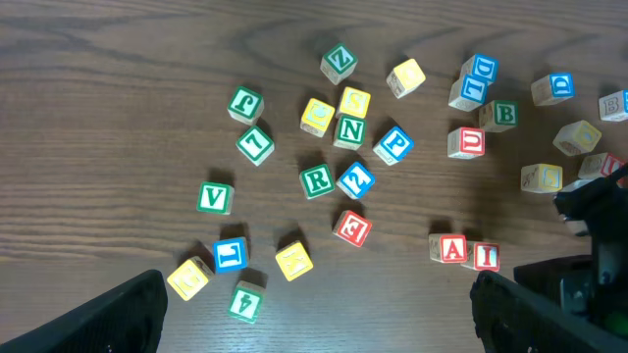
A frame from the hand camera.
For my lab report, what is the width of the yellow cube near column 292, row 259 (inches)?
~1.2 in

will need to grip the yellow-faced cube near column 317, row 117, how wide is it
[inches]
~1.2 in

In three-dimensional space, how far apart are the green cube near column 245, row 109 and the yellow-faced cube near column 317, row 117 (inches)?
~3.1 in

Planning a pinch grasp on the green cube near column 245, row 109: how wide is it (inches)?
~1.4 in

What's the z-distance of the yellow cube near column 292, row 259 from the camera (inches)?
~13.0 in

